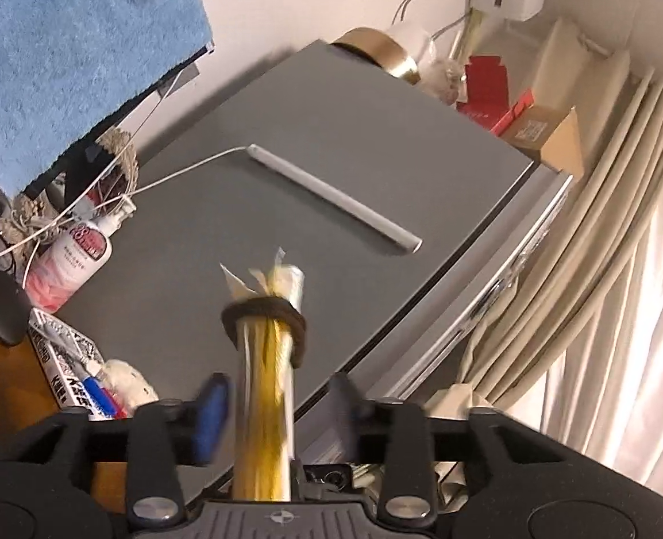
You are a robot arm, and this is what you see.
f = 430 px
At what distance from the camera does the point at (81, 42) appear? Measure in m.
=> 0.397
Judging by depth only, is the point at (343, 113) nearer to the viewer than the point at (103, 327)? Answer yes or no.
=> no
What's the distance to the point at (566, 289) from the camera position? Measure in m.
=> 0.887
Which is nearest the camera out of the point at (361, 357) and the point at (425, 434)?
=> point at (425, 434)
If I drew a straight line from the point at (110, 402) to the point at (361, 357), how long would it be? Measure in m.
=> 0.294
From the camera, how far is the point at (110, 402)? Measure in m.
=> 0.393
